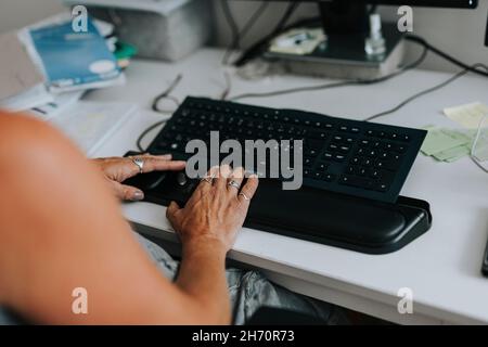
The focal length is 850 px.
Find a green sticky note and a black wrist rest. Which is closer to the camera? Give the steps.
Green sticky note: pixel (439, 142), depth ≈ 146.0 cm
Black wrist rest: pixel (313, 214), depth ≈ 131.4 cm
Depths: 131.4 < 146.0
Closer to the camera: black wrist rest
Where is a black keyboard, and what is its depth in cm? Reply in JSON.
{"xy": [321, 145], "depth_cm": 141.7}
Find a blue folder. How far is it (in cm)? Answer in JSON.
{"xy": [74, 55], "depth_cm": 178.6}
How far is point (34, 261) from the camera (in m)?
1.078
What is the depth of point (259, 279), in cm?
133.8
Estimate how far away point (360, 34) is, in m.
1.747
